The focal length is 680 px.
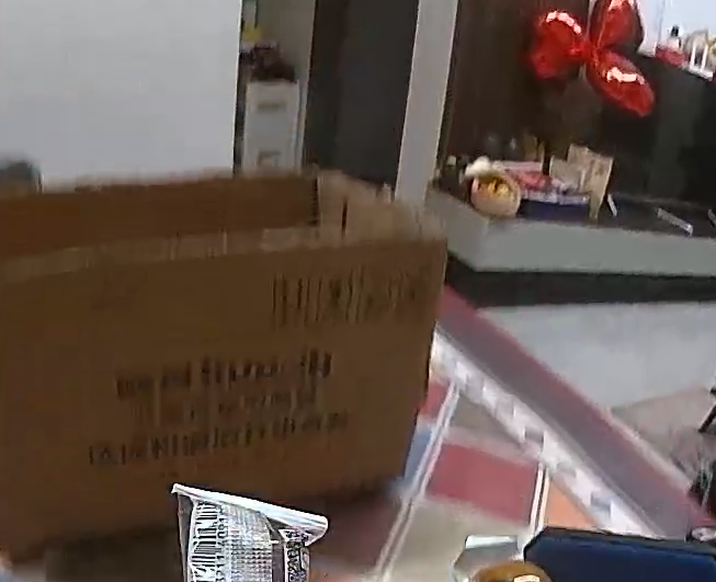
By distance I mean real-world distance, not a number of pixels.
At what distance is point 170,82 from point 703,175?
2937 mm

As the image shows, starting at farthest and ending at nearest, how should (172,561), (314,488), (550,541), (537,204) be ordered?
(537,204) > (314,488) > (172,561) > (550,541)

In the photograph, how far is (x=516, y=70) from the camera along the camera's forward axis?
2.583 m

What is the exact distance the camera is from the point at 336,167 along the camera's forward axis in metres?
3.619

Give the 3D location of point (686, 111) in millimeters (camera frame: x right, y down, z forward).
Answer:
(1629, -978, 3009)

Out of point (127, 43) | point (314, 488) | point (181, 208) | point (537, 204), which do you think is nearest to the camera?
point (314, 488)

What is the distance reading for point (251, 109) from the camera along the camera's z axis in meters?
3.509

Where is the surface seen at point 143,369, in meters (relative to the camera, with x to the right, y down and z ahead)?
(-0.091, 0.032, 0.274)

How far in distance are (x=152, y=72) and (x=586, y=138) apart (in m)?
1.974

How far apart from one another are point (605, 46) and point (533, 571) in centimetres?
287.0

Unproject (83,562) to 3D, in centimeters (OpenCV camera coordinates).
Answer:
(-13.3, 12.9, 28.9)

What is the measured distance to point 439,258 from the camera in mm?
327

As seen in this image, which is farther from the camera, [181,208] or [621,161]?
[621,161]

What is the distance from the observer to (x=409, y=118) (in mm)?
2761

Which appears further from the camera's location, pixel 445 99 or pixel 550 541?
pixel 445 99

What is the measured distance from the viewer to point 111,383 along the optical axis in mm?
268

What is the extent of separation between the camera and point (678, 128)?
302.8cm

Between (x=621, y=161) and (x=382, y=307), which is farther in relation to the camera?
(x=621, y=161)

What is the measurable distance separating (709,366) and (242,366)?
2.711 metres

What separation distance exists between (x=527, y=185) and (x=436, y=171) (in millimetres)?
376

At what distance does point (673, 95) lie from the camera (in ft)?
9.608

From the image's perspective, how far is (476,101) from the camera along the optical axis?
257.3cm

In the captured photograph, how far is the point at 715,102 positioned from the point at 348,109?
190.7 centimetres
